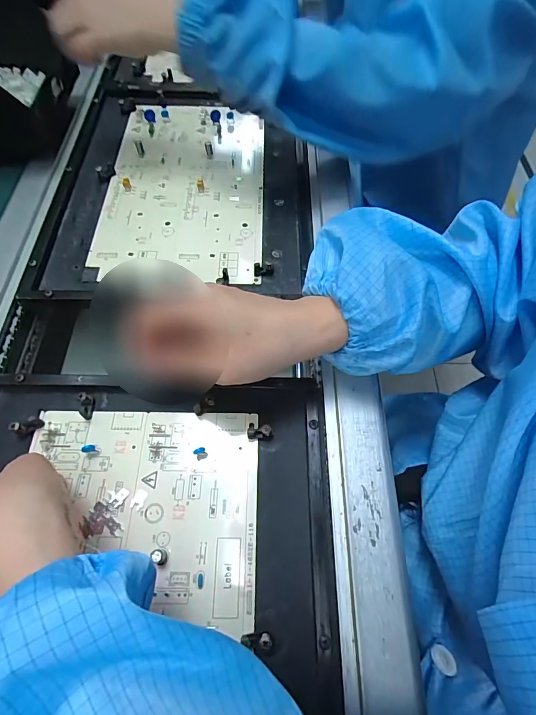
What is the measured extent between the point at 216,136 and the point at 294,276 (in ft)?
0.740

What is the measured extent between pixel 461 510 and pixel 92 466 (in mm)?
270

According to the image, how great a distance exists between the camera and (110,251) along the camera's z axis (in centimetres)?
36.8

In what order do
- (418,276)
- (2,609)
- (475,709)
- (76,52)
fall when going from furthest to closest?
1. (76,52)
2. (475,709)
3. (418,276)
4. (2,609)

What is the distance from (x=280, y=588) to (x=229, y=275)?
26.8cm

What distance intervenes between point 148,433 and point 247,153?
353 mm

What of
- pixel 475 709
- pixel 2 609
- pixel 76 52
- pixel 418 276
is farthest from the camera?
pixel 76 52

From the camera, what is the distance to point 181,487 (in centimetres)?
27.2

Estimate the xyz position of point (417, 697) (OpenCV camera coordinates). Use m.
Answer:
(0.087, 0.198, 0.215)

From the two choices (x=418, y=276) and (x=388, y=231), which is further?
(x=388, y=231)

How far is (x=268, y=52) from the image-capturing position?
291mm

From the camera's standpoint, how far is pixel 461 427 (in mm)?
321

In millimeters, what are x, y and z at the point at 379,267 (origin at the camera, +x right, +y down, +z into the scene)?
(72, -58, 238)

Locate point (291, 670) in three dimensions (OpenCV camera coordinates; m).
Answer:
(0.014, 0.191, 0.224)

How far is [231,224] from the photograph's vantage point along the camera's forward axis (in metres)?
0.391

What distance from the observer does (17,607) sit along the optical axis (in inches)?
4.80

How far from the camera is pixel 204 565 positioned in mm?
250

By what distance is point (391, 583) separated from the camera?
241mm

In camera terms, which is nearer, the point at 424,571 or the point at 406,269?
the point at 406,269

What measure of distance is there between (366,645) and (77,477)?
225 millimetres

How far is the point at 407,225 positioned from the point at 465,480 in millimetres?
193

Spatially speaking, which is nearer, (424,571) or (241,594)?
(241,594)

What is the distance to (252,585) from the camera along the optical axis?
24.6 cm
